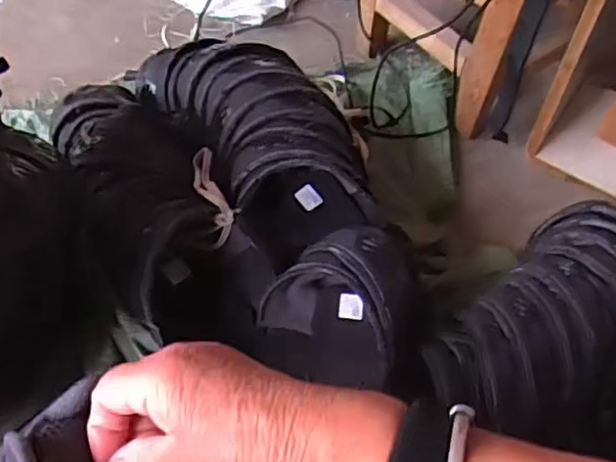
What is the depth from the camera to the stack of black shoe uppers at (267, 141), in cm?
84.5
